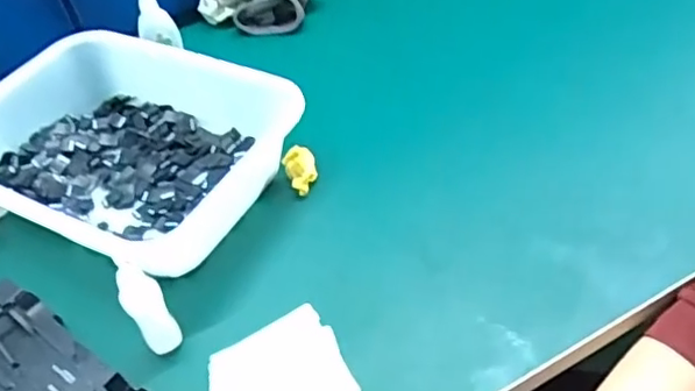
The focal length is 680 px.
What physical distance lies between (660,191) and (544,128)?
0.208 meters

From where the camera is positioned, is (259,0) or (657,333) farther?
(259,0)

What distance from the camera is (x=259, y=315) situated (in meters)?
0.446

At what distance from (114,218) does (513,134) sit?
2.518 ft

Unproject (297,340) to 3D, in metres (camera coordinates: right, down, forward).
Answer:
(-0.031, 0.090, 0.420)

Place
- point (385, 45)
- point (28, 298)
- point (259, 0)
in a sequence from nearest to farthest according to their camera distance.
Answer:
point (28, 298)
point (259, 0)
point (385, 45)

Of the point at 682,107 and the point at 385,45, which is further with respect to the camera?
the point at 682,107

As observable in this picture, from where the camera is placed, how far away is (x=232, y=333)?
0.437 meters

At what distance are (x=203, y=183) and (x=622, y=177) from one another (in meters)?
0.768

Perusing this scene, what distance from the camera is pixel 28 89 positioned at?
562mm

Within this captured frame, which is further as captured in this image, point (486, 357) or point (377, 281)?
point (377, 281)

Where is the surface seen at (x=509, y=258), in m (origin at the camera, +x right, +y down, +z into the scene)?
(0.108, 0.042, 0.453)

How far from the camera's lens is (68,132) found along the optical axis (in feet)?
1.860

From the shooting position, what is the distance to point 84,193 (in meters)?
0.527

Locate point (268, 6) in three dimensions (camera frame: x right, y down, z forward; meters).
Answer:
(-0.075, -0.179, 0.648)

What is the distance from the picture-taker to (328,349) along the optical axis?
1.361ft

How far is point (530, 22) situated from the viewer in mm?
990

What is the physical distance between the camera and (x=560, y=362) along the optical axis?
1.307ft

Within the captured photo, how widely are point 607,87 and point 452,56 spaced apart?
0.242 m

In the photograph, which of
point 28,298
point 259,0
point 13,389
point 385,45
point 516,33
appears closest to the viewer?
point 13,389

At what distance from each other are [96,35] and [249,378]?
1.114 ft

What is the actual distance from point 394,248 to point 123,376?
0.197 meters

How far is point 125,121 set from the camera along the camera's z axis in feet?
1.879
